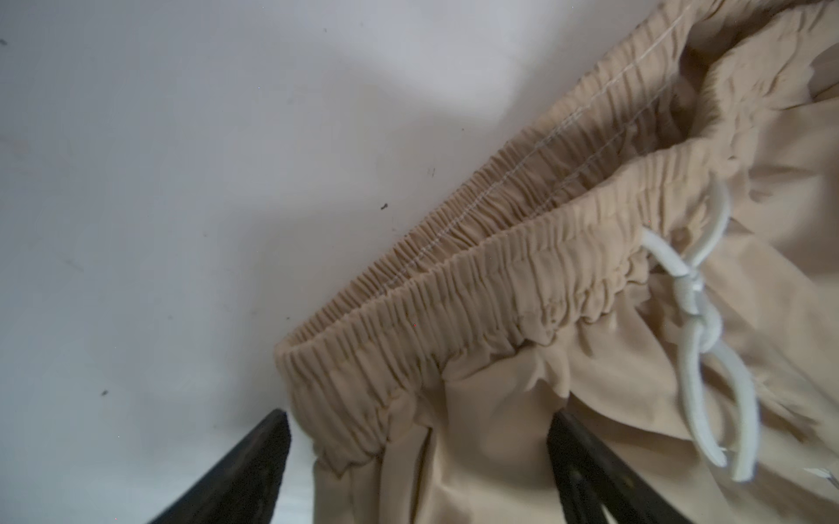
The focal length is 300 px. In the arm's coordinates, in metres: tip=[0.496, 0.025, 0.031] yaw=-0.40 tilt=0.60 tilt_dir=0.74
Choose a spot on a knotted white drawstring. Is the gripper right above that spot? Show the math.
Knotted white drawstring: pixel (695, 312)
Spot straight below the gripper: (415, 425)
Gap right in the image ≈ 0.087 m
Gap up in the image ≈ 0.033 m
Image right, in the arm's axes = (cos(yaw), sin(yaw)) = (cos(-0.40), sin(-0.40)) = (0.921, -0.389)
Image up, in the arm's axes = (-sin(yaw), cos(yaw)) = (0.389, 0.921)
Move = gap right × image right + gap up × image up = 0.087 × (0.921, -0.389) + 0.033 × (0.389, 0.921) = (0.093, -0.003) m
Target = tip + move = (0.496, 0.025) + (0.093, -0.003) = (0.589, 0.022) m
Distance to move = √(0.093² + (-0.003)²) = 0.093 m
Lined up (within 0.02 m)? 0.093 ≥ 0.02, so no
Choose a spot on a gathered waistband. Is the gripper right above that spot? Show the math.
Gathered waistband: pixel (453, 295)
Spot straight below the gripper: (415, 425)
Gap right in the image ≈ 0.010 m
Gap up in the image ≈ 0.039 m
Image right, in the arm's axes = (cos(yaw), sin(yaw)) = (cos(-0.40), sin(-0.40)) = (0.921, -0.389)
Image up, in the arm's axes = (-sin(yaw), cos(yaw)) = (0.389, 0.921)
Move = gap right × image right + gap up × image up = 0.010 × (0.921, -0.389) + 0.039 × (0.389, 0.921) = (0.024, 0.032) m
Target = tip + move = (0.496, 0.025) + (0.024, 0.032) = (0.520, 0.057) m
Distance to move = √(0.024² + 0.032²) = 0.040 m
Lined up (within 0.02 m)? 0.040 ≥ 0.02, so no
